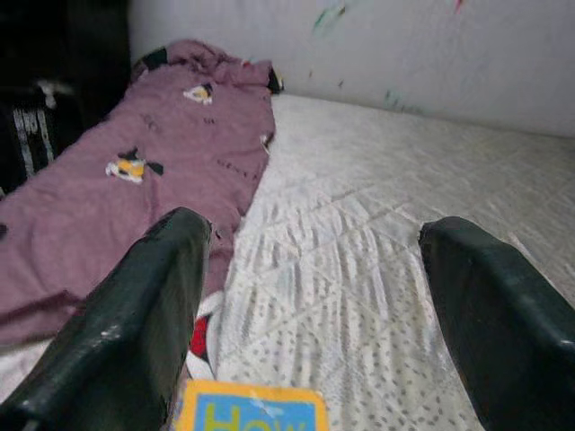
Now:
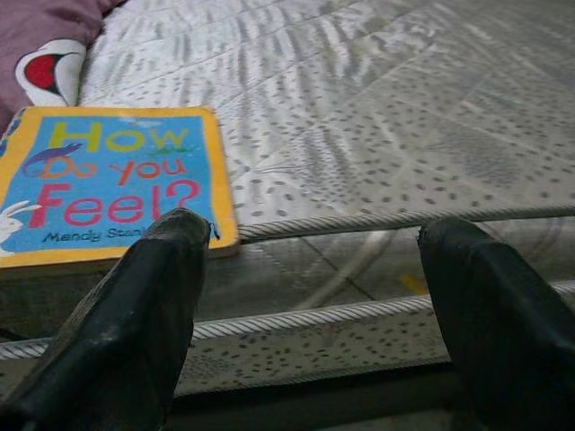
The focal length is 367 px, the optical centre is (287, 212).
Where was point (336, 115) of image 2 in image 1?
[424, 413]
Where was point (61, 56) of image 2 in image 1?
[210, 314]
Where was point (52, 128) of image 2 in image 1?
[204, 412]
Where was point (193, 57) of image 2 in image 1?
[303, 300]
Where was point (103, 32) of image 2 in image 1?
[233, 255]
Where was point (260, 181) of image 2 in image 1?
out of view
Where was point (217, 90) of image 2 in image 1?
[323, 355]
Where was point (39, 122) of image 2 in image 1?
[196, 402]
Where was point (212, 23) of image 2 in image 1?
[317, 249]
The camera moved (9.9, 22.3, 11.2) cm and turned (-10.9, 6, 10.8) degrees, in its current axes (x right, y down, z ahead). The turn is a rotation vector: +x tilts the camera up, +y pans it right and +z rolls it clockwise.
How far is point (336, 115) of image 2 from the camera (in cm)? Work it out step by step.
Match in image 1: (424, 413)
Lens distortion: small
Corrected for the turn = (424, 413) rotated by (10.9, -6, -10.8) degrees = (399, 303)
Parallax in y = 303 - 115 = 188 px
Pixels from centre = 303 - 212 = 91 px
Depth = (focal length · move down - pixels from centre · move ahead) / parallax = (367 · 22.3 - 91 · 11.2) / 188 = (8184.1 - 1019.2) / 188 = 7164.9 / 188 = 38.1 cm
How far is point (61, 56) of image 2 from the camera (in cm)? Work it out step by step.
Match in image 1: (210, 314)
Lens distortion: small
Corrected for the turn = (210, 314) rotated by (10.9, -6, -10.8) degrees = (187, 260)
Parallax in y = 260 - 56 = 204 px
Pixels from centre = 260 - 212 = 48 px
Depth = (focal length · move down - pixels from centre · move ahead) / parallax = (367 · 22.3 - 48 · 11.2) / 204 = (8184.1 - 537.6) / 204 = 7646.5 / 204 = 37.5 cm
